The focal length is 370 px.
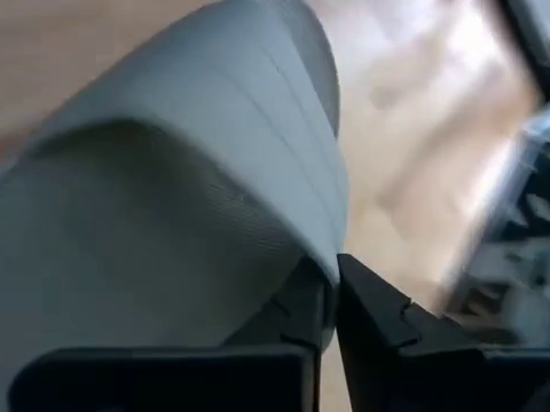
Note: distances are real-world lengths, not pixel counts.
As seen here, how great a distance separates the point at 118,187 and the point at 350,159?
16.2 centimetres

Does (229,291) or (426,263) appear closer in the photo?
(229,291)

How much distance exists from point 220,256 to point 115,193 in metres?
0.045

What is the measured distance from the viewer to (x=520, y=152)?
1.489 ft

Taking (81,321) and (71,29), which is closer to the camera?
(81,321)

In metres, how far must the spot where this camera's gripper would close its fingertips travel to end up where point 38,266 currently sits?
0.101

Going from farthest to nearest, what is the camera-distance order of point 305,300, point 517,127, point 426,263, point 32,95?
point 517,127 > point 426,263 > point 32,95 > point 305,300

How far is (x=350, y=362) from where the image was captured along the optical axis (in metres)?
0.082

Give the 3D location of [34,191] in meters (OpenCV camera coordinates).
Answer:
(-0.084, -0.005, 0.135)

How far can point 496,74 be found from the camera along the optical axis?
46.6cm

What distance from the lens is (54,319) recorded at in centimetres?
12.9

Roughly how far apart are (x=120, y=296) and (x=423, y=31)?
1.242ft

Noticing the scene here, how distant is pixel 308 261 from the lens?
0.321 feet

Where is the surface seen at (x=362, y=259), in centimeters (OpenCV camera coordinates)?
(5.8, 3.5, 24.2)

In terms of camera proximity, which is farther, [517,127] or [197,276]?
[517,127]

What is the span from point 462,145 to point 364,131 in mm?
154

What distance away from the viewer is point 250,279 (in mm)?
140

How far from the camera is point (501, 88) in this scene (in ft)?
1.532

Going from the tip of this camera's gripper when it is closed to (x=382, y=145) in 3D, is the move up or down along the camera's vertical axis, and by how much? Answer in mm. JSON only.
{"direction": "up", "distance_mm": 67}

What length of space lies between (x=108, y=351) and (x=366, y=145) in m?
0.257

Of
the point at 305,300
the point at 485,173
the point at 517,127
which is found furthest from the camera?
the point at 517,127

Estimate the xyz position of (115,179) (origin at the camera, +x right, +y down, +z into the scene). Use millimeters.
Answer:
(-59, -10, 142)

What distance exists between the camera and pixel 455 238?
317 millimetres

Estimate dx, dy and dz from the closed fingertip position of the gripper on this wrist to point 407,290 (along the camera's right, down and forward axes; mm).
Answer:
(79, 41, 154)

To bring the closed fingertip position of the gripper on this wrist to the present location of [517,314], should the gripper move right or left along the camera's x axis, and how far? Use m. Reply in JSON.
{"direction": "right", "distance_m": 0.143}

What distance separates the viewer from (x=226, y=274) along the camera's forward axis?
0.142 m
